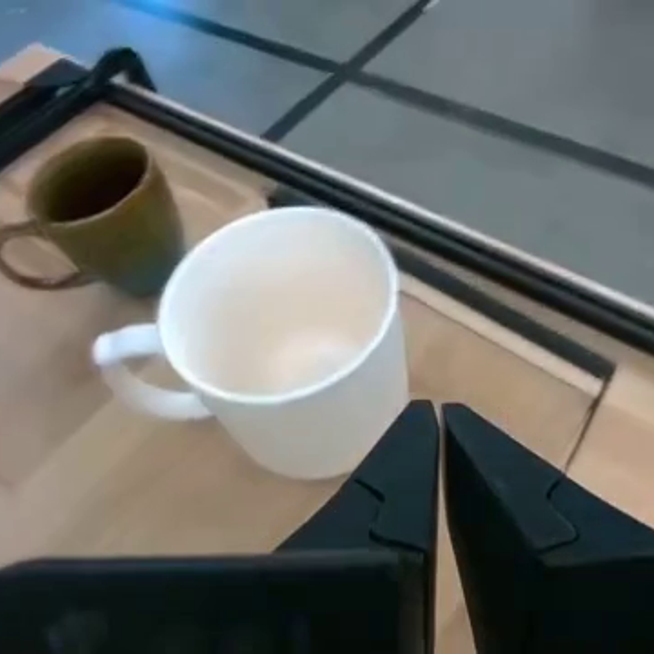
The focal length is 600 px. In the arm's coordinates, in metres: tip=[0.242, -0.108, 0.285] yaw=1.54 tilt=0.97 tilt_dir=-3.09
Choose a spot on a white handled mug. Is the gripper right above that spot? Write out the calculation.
White handled mug: pixel (275, 333)
Spot straight below the gripper: (470, 639)
Offset right in the picture: about -0.077 m
Offset up in the picture: about 0.101 m
Picture right, in the arm's axes = (cos(yaw), sin(yaw)) = (cos(1.54), sin(1.54)) = (0.031, 1.000)
Picture up, in the arm's axes = (-sin(yaw), cos(yaw)) = (-1.000, 0.031)
Move = offset right * picture right + offset up * picture up = -0.077 * (0.031, 1.000) + 0.101 * (-1.000, 0.031) = (-0.103, -0.074) m
New position = tip + move = (0.242, -0.108) + (-0.103, -0.074) = (0.139, -0.182) m
Distance to move = sqrt((-0.103)^2 + (-0.074)^2) = 0.127 m
Lined up (within 0.02 m)? 0.127 >= 0.02, so no
